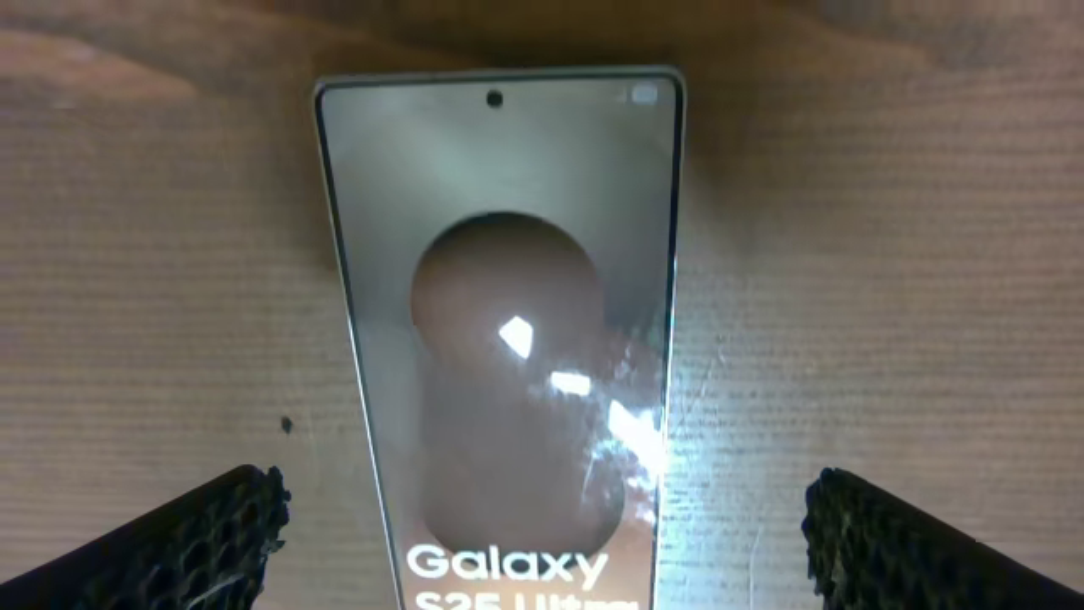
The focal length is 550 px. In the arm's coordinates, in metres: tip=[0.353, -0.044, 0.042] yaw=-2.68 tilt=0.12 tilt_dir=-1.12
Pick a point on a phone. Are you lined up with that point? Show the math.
Phone: pixel (502, 171)
Where the gripper would land: (542, 387)
Error right in the picture ≈ -0.009 m
Error up in the picture ≈ 0.051 m
Picture right, in the arm's axes = (cos(yaw), sin(yaw)) = (cos(-2.68), sin(-2.68)) = (-0.895, -0.445)
Picture up, in the arm's axes = (-sin(yaw), cos(yaw)) = (0.445, -0.895)
Move = error right * picture right + error up * picture up = -0.009 * (-0.895, -0.445) + 0.051 * (0.445, -0.895) = (0.031, -0.042) m
Goal = tip + move = (0.353, -0.044) + (0.031, -0.042) = (0.384, -0.086) m
Distance to move = sqrt(0.031^2 + (-0.042)^2) = 0.052 m
Lined up (within 0.02 m)? 0.052 >= 0.02, so no
